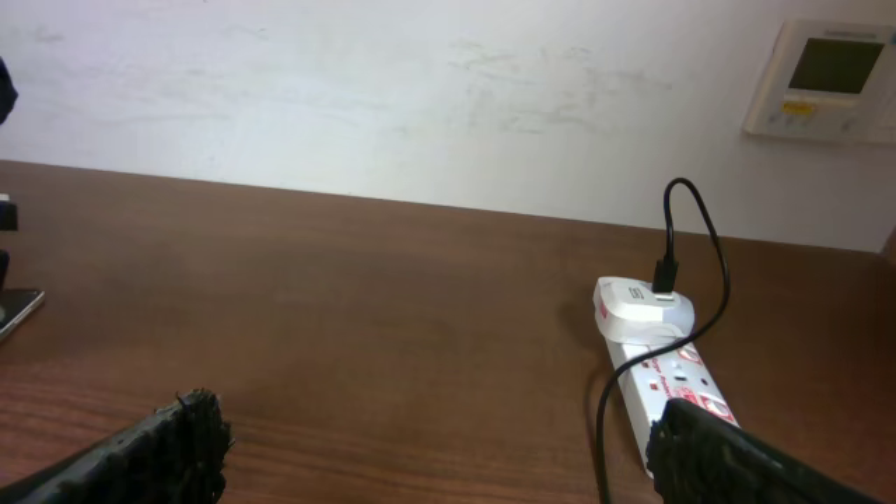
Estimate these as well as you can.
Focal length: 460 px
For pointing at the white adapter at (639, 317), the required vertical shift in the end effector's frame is down.
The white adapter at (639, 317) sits 29.1 centimetres from the gripper's fingertips.
